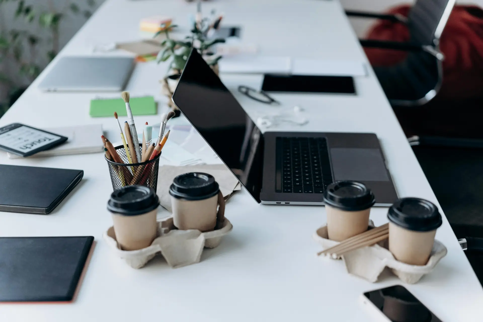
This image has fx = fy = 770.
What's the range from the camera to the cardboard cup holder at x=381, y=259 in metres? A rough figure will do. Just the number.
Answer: 1.1
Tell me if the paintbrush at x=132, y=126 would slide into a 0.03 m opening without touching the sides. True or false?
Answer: true
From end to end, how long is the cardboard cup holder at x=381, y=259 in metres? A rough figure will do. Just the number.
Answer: 0.2
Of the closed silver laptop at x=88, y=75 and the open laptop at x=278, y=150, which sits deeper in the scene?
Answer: closed silver laptop
